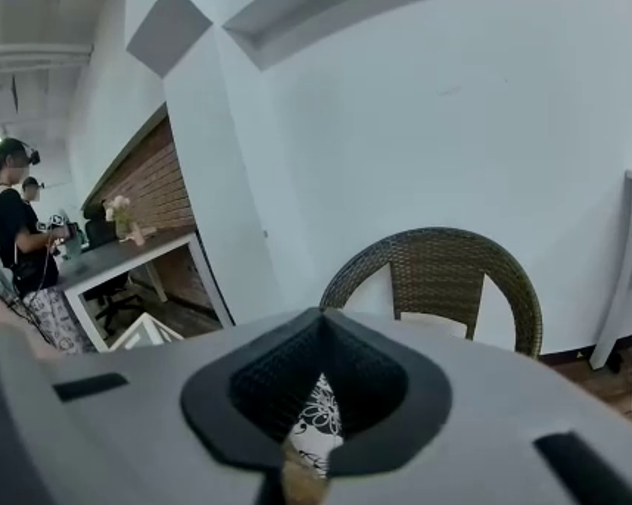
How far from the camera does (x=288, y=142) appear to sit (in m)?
0.727

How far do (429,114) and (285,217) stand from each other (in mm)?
581

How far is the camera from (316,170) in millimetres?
727

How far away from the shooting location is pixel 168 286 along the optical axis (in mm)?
1932

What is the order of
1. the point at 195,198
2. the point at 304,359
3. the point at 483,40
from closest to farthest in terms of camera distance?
1. the point at 304,359
2. the point at 483,40
3. the point at 195,198

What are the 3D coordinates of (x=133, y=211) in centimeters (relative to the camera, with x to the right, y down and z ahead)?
(-176.8, -31.1, 179.1)

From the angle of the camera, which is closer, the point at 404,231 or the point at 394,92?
the point at 394,92

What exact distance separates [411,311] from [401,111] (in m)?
0.608

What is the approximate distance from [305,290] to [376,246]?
0.356 m

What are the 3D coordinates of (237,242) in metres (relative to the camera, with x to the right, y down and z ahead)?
(-0.288, -0.032, 0.805)

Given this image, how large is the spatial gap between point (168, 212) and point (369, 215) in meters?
1.413

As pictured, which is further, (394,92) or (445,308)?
(445,308)

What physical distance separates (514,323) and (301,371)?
52.6 centimetres

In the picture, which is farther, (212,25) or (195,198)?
(195,198)

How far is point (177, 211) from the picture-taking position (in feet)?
4.378

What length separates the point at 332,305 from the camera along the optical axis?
68.0 cm

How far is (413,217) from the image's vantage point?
645 millimetres

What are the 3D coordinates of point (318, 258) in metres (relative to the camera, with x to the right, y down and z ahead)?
(0.012, 0.024, 0.892)

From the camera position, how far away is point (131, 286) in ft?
8.029

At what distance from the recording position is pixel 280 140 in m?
0.740

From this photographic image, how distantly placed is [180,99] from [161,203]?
3.301ft

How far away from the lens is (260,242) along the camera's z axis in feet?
2.435

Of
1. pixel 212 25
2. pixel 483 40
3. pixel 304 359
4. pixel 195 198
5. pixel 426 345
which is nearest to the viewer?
pixel 426 345
